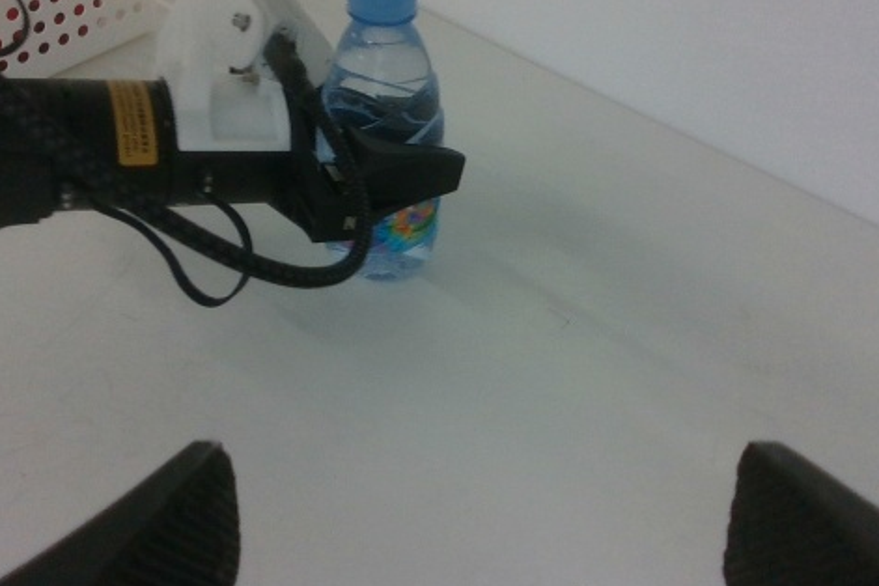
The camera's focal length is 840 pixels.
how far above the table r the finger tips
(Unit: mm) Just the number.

252

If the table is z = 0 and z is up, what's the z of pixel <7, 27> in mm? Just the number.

55

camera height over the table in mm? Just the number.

357

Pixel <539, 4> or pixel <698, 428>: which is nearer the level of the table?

pixel <698, 428>

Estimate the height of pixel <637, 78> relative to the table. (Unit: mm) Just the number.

40

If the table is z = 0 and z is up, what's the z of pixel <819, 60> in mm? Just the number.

103

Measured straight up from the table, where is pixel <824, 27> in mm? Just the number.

123

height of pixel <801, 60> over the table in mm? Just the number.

98

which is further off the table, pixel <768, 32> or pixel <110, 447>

pixel <768, 32>

